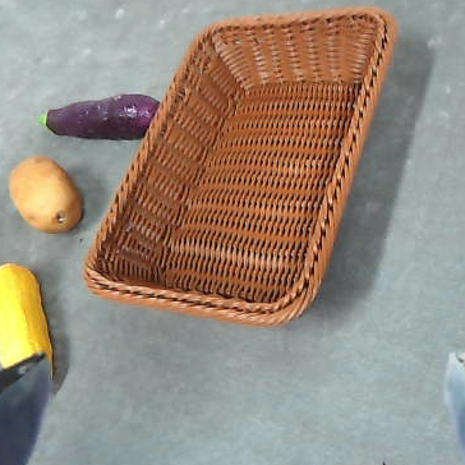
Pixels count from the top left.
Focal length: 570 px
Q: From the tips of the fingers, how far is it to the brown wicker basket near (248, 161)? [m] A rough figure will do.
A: around 0.39 m
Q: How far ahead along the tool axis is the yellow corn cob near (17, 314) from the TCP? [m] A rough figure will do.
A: around 0.32 m
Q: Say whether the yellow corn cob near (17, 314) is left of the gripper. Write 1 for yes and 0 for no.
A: 1
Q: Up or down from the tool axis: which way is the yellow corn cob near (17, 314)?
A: down
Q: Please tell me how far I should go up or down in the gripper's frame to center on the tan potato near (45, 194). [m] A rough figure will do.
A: down by 0.06 m
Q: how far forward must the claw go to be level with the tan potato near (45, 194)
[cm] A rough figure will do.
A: around 39 cm
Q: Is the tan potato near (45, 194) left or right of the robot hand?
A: left
